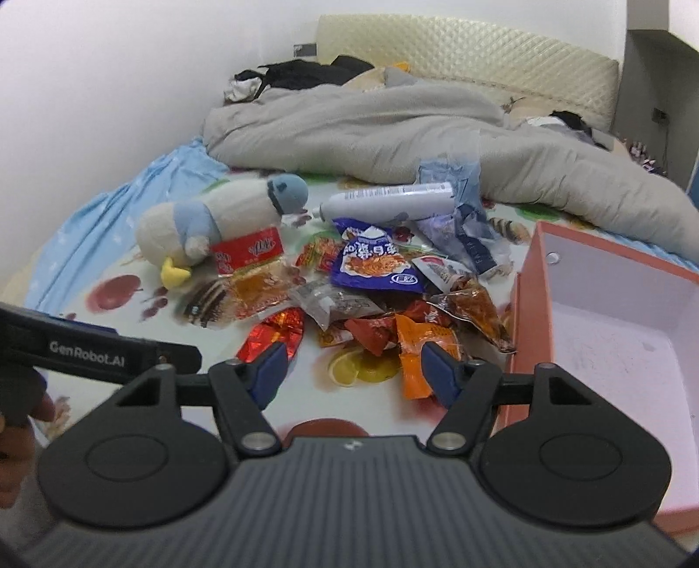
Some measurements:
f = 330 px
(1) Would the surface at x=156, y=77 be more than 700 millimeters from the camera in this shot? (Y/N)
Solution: Y
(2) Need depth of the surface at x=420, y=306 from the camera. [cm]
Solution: 37.8 centimeters
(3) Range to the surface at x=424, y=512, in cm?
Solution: 3.8 centimeters
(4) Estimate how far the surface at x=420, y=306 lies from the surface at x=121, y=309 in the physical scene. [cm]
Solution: 41.4 centimeters
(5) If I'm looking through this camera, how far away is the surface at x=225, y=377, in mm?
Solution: 82 millimeters
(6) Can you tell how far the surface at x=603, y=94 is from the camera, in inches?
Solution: 47.6 inches
